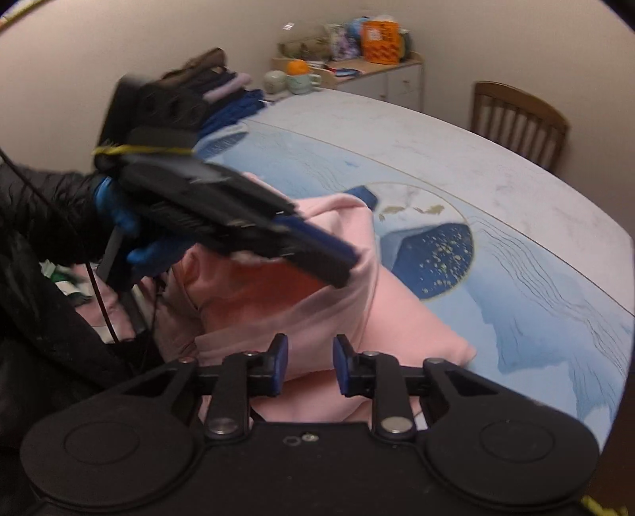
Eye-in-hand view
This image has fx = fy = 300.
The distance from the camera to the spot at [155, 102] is 15.0 cm.
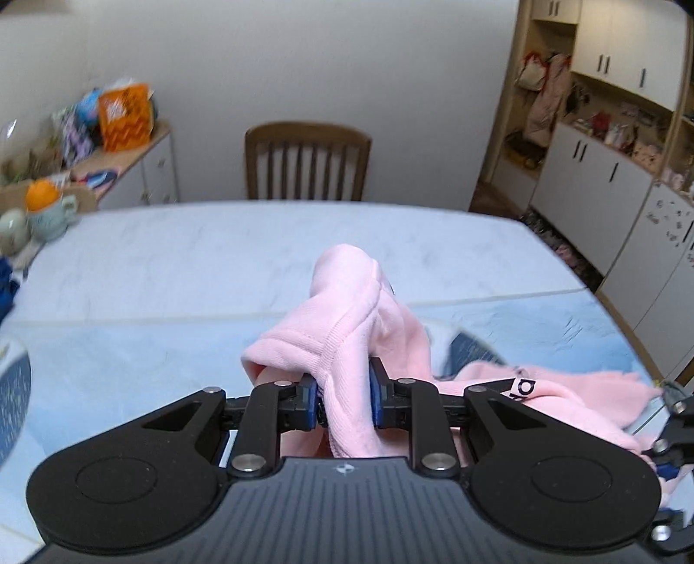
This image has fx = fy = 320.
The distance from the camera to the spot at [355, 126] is 108.4 cm.
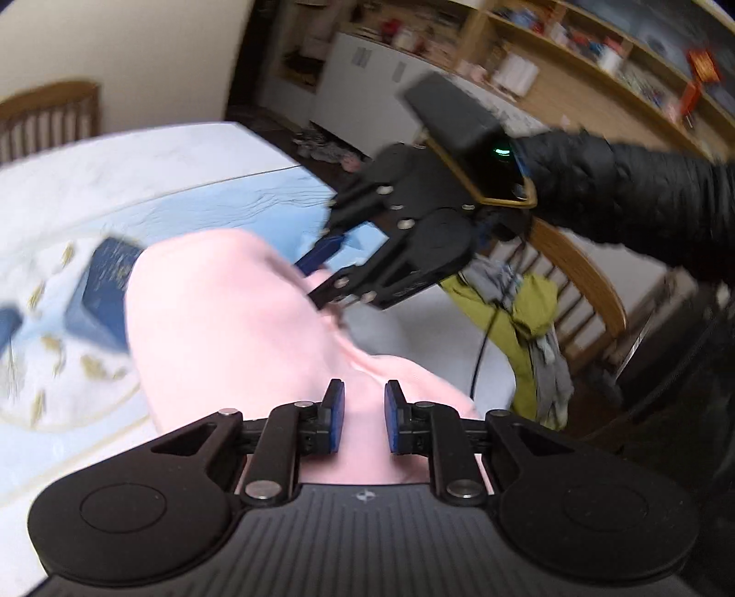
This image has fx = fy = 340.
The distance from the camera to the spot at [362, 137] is 224.5 cm.
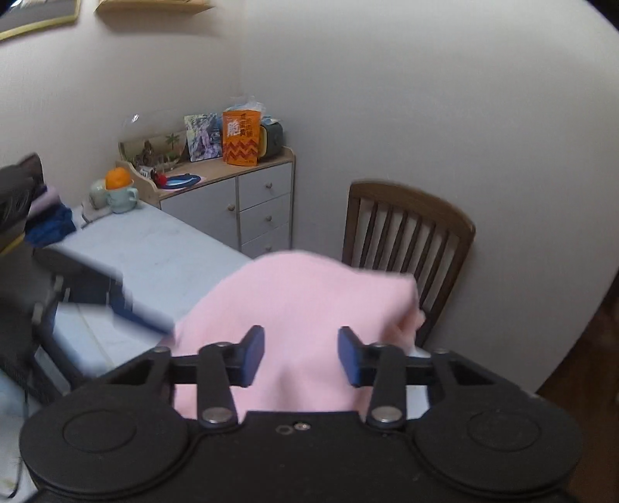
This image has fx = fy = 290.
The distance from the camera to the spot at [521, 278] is 75.2 cm.
